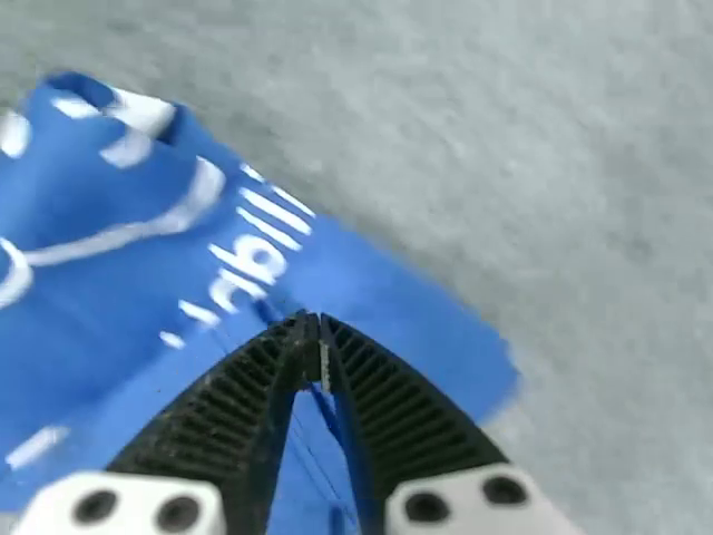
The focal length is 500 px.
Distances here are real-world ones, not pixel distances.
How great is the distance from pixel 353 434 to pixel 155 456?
0.112 feet

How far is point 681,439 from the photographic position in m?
0.216

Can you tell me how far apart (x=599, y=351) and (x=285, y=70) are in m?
0.157

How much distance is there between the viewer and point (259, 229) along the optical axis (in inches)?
6.75

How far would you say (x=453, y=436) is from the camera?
9.0 cm

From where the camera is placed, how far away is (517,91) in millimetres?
171

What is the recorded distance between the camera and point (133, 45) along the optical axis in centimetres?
16.1

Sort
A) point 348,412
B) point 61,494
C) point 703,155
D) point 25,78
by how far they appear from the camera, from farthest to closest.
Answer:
point 703,155
point 25,78
point 348,412
point 61,494

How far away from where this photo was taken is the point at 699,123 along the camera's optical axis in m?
0.179

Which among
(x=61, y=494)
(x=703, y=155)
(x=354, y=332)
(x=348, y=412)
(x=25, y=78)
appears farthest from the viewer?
(x=703, y=155)

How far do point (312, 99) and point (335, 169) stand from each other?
0.025 m

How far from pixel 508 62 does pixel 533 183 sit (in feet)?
0.136

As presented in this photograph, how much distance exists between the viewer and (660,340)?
200 mm

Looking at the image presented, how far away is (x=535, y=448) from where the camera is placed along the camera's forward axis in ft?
0.680

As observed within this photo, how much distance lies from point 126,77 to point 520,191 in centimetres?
13.7

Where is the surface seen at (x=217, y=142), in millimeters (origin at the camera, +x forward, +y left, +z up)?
(166, 43, 39)

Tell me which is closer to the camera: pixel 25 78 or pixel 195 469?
pixel 195 469

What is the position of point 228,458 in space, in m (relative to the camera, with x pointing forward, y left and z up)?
(0.085, 0.020, -0.033)

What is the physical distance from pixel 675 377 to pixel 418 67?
161 millimetres

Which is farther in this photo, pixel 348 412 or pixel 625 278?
pixel 625 278

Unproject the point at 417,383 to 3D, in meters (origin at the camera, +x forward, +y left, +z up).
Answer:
(0.103, -0.014, -0.025)

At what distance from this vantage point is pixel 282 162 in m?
0.177

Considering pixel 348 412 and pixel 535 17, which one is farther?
pixel 535 17
